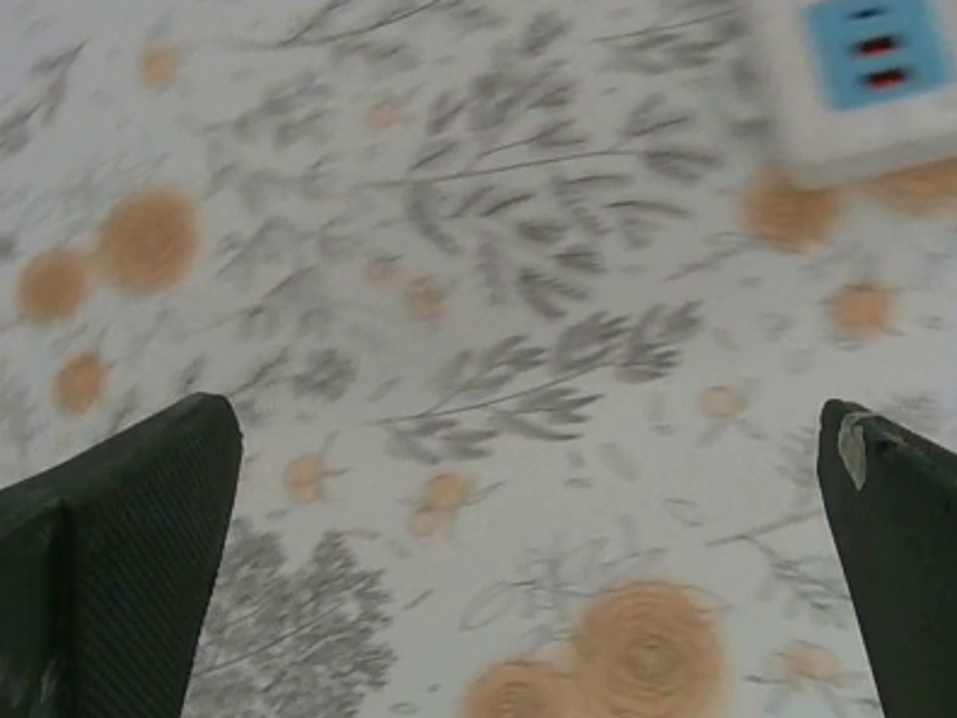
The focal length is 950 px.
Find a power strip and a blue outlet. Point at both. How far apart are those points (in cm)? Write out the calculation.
Power strip: at (946, 8), depth ~ 26.1 cm
Blue outlet: at (880, 54), depth ~ 26.3 cm
Difference across the image ~ 2.2 cm
Depth difference = 26.3 - 26.1 = 0.2 cm
Distance = sqrt(difference across the image**2 + depth difference**2) = sqrt(2.2**2 + 0.2**2) = 2.2 cm
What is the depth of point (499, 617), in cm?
28.6
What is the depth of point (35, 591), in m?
0.089
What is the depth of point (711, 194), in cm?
29.7
